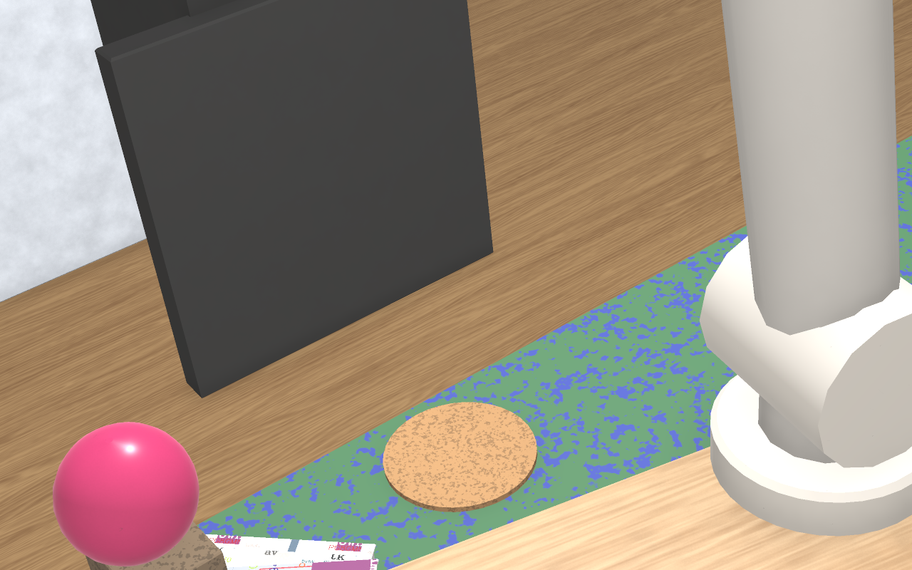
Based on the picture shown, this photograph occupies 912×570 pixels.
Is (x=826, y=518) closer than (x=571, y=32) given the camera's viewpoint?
Yes

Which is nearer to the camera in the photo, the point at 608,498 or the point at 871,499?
the point at 871,499

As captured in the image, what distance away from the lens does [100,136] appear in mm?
2648

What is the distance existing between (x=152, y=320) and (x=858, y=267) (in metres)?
2.002

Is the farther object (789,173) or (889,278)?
(889,278)

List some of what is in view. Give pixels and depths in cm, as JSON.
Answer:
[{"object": "coaster", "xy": [459, 457], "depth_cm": 89.8}]

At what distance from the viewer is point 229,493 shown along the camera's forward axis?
7.111 ft

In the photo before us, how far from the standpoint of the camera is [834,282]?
2.410ft

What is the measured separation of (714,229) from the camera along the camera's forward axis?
8.628ft

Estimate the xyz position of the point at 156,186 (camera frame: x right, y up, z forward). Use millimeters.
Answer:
(-462, 152, 2132)

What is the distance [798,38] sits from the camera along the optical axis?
2.115 feet

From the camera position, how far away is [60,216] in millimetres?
2670

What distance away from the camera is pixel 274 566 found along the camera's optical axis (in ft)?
2.515

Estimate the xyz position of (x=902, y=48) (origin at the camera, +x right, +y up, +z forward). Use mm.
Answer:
(1017, 540, 3150)

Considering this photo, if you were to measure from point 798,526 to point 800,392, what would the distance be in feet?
0.319

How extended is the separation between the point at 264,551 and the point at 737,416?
0.300 meters

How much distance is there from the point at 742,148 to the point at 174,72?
58.34 inches

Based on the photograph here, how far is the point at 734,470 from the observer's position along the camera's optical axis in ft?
2.711
